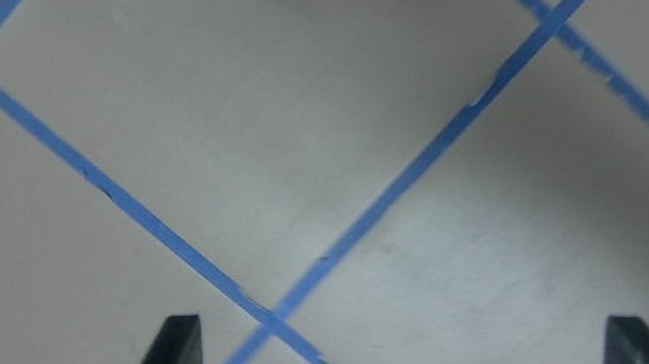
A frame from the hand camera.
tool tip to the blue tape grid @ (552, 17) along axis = 0.243 metres
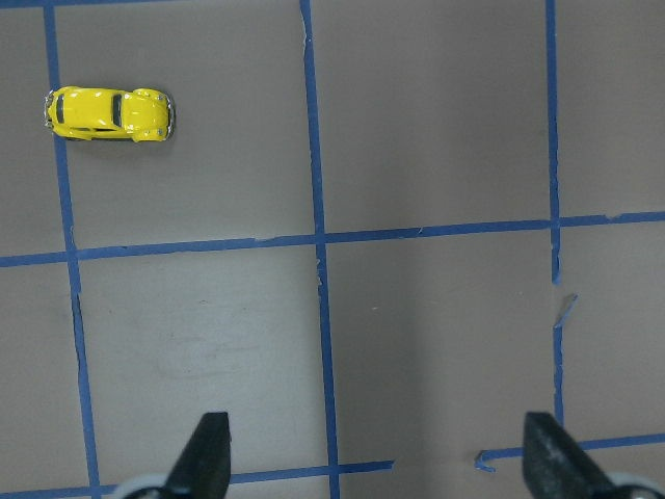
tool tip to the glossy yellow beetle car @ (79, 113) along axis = 0.287 metres
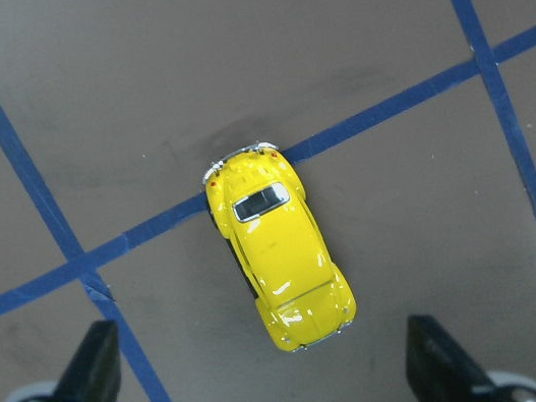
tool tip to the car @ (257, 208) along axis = 0.063 metres
